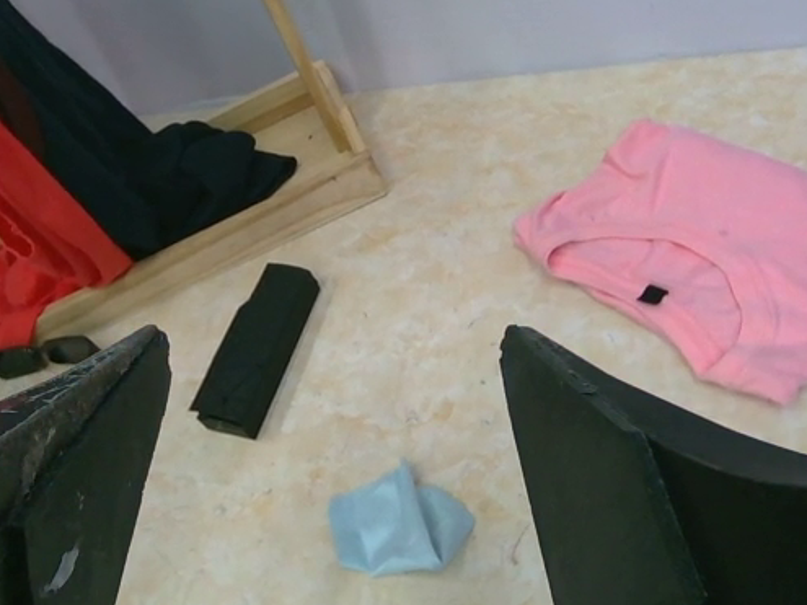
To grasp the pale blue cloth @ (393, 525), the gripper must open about 90 mm.
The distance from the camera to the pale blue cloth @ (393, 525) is 451 mm.
